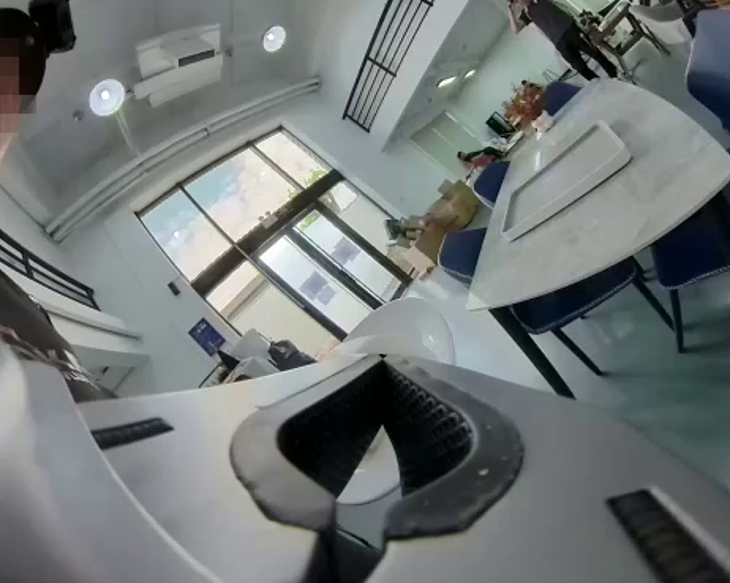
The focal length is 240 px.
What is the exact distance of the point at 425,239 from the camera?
11.766 feet

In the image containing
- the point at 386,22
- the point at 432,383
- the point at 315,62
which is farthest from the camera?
the point at 315,62

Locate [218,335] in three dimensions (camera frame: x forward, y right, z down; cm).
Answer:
(299.6, -192.1, 64.1)

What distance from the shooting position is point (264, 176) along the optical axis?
3.862m

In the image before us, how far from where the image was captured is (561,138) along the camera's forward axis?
583mm

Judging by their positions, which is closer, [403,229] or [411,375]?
[411,375]

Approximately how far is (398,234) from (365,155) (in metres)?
2.076

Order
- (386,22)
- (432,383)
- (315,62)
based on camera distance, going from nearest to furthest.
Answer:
(432,383) < (386,22) < (315,62)

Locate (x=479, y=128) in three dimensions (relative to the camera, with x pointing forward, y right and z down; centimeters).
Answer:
(499.0, 306.8, -424.5)

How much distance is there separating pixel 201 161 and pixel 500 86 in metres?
7.002

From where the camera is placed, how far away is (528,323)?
26.81 inches

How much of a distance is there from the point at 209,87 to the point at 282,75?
178.3 cm

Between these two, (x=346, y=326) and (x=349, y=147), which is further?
(x=349, y=147)

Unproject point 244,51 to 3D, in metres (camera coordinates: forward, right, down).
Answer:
(2.685, -2.291, -4.068)

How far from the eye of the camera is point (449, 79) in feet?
12.681

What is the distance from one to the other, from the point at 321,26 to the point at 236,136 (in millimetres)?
2771

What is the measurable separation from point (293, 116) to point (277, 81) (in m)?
0.927

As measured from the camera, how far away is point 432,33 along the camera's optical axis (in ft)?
7.650

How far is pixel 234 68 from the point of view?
9.516 ft

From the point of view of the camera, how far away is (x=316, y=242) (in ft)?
12.882

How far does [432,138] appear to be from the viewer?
5.037m

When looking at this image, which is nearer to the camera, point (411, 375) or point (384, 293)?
point (411, 375)

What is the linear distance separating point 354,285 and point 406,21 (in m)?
4.576
